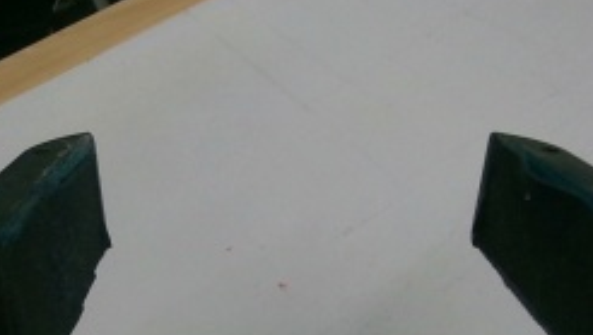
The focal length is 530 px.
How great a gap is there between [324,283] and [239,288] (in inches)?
1.42

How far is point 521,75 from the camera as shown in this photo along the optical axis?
28.3 cm

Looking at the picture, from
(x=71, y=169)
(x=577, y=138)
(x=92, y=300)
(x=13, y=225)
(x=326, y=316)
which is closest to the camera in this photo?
(x=13, y=225)

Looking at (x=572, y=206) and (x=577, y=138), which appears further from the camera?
(x=577, y=138)

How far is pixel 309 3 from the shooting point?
1.191ft

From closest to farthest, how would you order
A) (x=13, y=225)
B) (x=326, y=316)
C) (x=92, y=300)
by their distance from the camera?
(x=13, y=225), (x=326, y=316), (x=92, y=300)

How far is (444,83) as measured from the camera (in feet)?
0.947

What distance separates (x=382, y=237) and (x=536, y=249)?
136 millimetres

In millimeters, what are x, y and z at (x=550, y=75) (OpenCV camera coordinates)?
(130, -47, 280)

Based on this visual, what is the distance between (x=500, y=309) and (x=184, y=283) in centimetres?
12.9

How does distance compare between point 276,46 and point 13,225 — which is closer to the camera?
point 13,225

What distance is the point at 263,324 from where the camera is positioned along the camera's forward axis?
0.678 feet

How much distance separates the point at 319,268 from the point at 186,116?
0.432 feet

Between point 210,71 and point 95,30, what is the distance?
0.481 ft

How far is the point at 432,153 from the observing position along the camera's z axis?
0.839 feet

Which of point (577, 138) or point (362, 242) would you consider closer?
point (362, 242)

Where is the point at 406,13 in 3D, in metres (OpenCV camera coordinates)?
(0.068, -0.096, 0.337)

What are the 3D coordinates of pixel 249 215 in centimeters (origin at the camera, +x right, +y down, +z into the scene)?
(-2.2, 2.3, 24.6)

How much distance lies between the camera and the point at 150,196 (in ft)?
0.868

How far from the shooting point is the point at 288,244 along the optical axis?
23.2cm

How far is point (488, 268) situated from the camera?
0.690 ft

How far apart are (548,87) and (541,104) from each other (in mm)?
13

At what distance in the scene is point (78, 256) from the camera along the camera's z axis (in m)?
0.092
